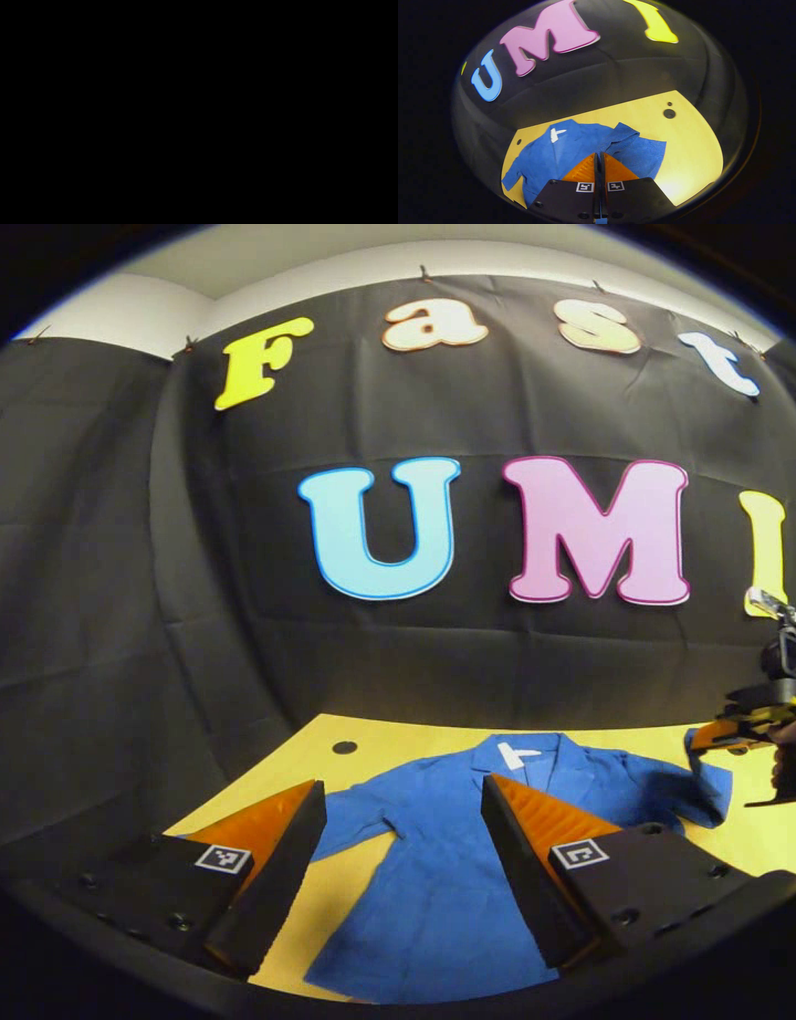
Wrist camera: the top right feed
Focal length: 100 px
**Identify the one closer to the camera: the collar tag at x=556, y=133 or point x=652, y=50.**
point x=652, y=50

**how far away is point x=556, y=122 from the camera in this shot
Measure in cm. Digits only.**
52.4

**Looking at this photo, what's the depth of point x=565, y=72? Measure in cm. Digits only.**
31.0

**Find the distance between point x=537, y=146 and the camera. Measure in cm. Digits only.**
41.1

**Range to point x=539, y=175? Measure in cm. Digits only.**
26.7

